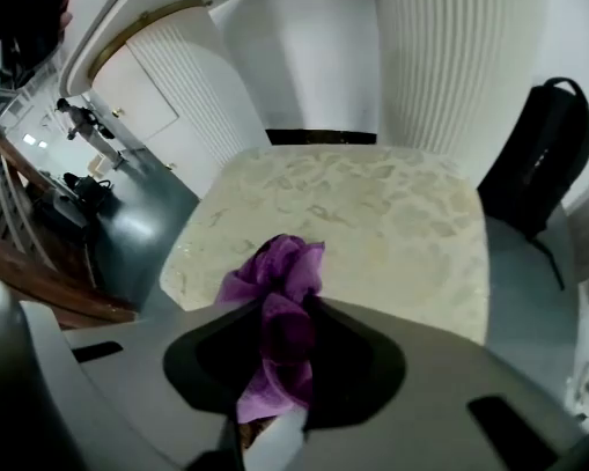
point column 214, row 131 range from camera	40.5 cm
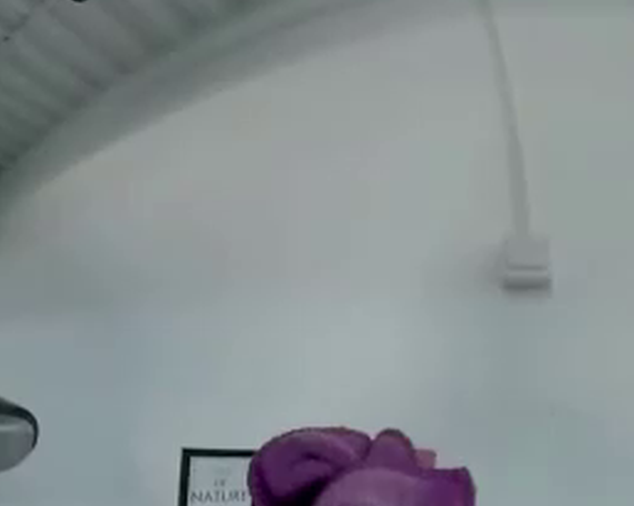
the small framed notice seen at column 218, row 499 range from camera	52.4 cm
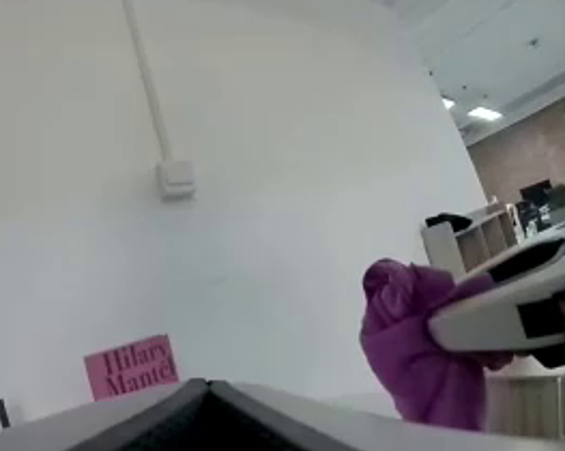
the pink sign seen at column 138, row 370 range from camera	48.8 cm
